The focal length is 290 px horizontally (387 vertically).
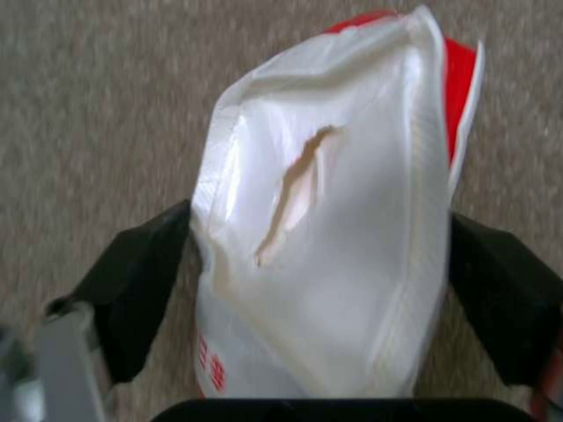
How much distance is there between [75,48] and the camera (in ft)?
0.437

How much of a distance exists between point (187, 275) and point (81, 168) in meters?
0.063

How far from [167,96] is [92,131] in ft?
0.122

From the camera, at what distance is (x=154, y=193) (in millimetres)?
132

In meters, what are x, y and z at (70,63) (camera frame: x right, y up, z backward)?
(-0.100, 0.052, -0.133)

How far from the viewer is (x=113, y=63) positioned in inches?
5.24

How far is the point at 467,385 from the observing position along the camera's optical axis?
4.80 inches

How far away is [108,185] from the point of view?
132mm

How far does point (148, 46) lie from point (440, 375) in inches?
6.77

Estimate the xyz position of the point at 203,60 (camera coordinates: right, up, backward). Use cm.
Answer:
(-3.8, 5.3, -13.4)

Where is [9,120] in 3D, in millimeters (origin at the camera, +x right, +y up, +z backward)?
(-128, 31, -132)

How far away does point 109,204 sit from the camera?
13.2 centimetres

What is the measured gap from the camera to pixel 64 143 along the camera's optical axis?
13.2 cm

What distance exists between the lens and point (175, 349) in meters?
0.130

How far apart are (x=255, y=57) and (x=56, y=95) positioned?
0.310ft

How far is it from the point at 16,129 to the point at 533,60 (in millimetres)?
242

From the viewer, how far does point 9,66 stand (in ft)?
0.435
